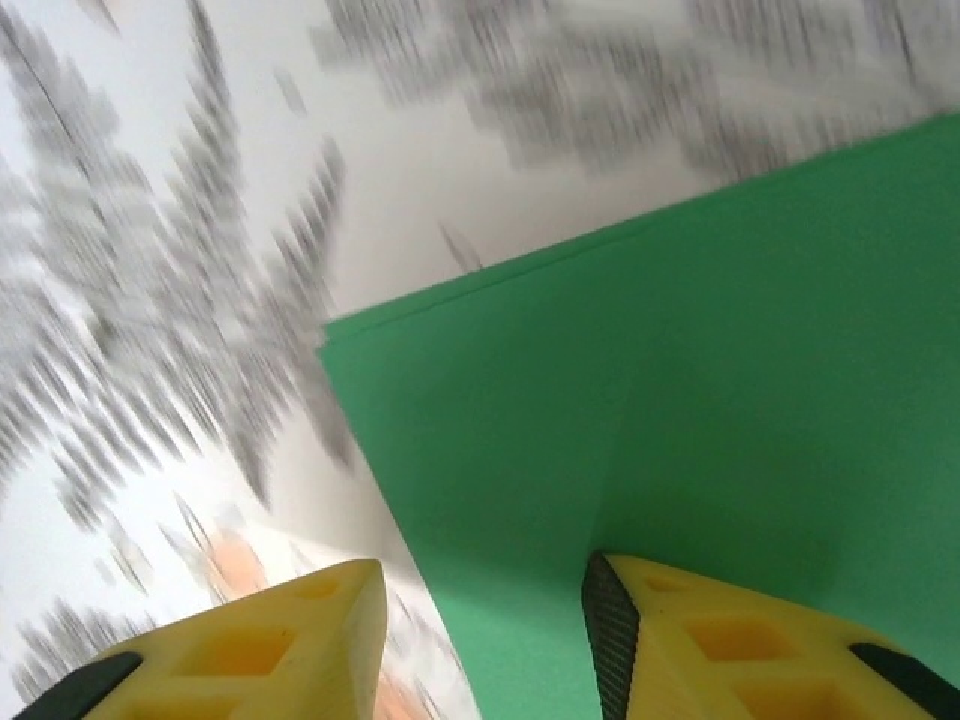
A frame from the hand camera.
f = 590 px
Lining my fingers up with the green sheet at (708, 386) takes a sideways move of 3 cm to the right.
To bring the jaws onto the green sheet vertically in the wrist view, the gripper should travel 3 cm up.
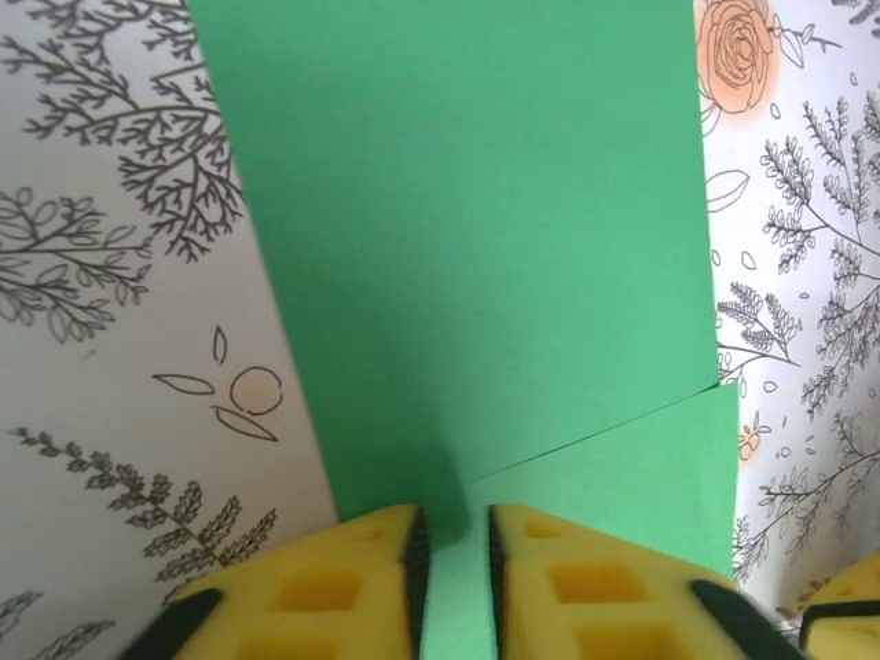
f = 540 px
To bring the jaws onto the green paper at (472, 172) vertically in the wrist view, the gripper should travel 6 cm up.
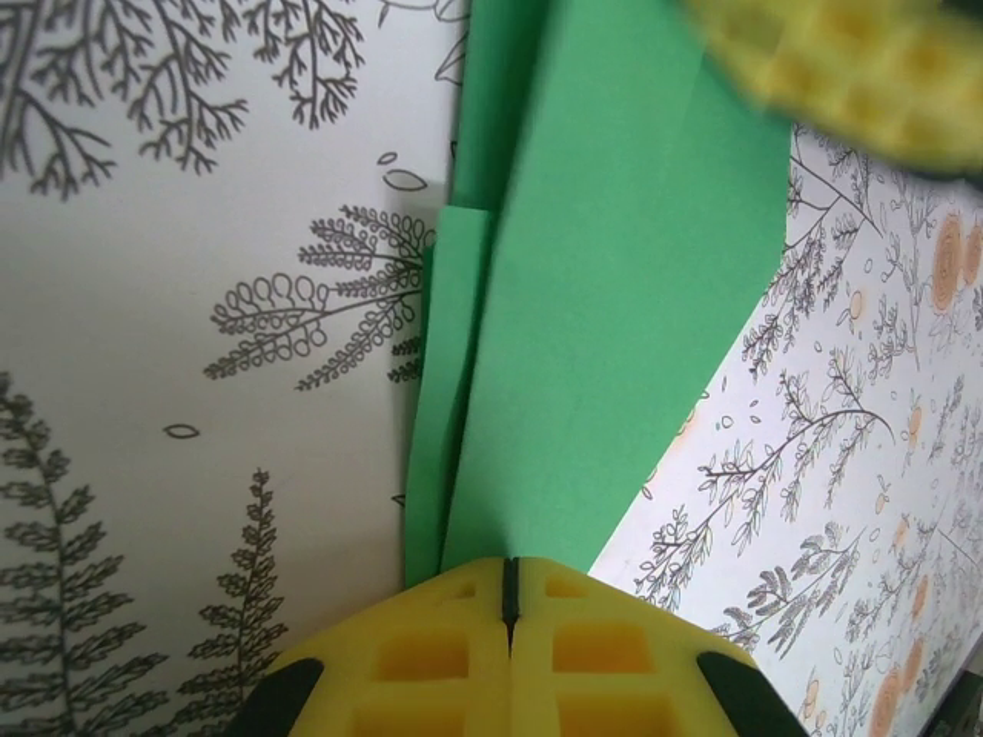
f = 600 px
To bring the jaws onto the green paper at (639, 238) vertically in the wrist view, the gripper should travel 5 cm up.
